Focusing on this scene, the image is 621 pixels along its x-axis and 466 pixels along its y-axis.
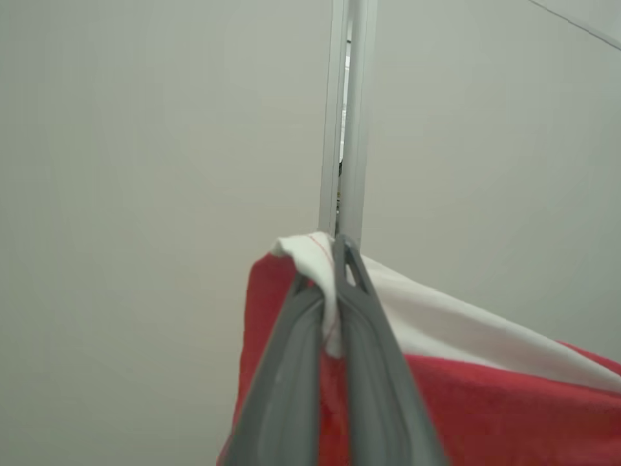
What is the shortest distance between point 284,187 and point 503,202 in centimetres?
43.1

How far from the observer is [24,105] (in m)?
0.355

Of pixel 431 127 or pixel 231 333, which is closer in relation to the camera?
pixel 231 333

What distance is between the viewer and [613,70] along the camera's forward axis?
2.119ft

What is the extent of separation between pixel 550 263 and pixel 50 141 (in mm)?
872

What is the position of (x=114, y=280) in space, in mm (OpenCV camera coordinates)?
(-235, 57, 399)

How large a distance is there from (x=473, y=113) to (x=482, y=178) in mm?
119

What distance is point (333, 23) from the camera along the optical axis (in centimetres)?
45.1

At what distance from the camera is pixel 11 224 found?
364mm

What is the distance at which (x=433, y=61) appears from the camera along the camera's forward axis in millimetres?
505

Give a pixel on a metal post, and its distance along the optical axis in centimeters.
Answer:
(352,130), 48.1 centimeters

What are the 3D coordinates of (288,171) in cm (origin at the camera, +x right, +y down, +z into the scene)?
(-3.1, -8.8, 45.8)

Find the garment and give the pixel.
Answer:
[508,408]

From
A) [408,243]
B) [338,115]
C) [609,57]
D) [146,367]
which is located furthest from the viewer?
[609,57]

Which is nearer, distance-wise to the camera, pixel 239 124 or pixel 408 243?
pixel 239 124

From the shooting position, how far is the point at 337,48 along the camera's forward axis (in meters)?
0.459

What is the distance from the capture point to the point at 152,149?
15.80 inches

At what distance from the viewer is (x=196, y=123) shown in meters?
0.414

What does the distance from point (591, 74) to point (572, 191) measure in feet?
0.882
